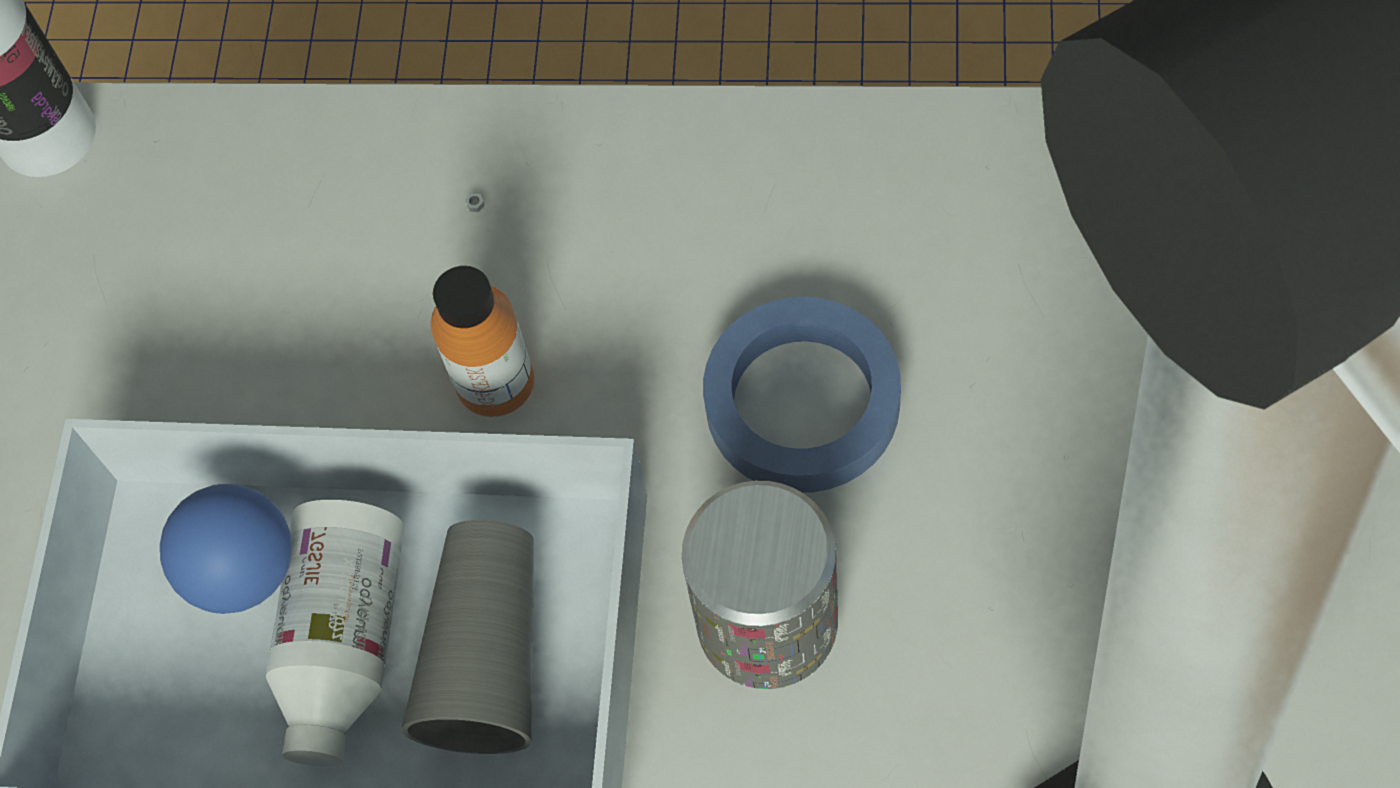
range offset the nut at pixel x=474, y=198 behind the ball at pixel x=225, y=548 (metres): 0.188
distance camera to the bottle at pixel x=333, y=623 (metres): 1.029
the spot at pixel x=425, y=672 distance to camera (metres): 1.017
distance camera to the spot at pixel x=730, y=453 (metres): 1.101
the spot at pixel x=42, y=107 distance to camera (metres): 1.178
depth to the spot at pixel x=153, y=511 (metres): 1.126
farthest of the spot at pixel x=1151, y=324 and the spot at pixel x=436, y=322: spot at pixel x=436, y=322
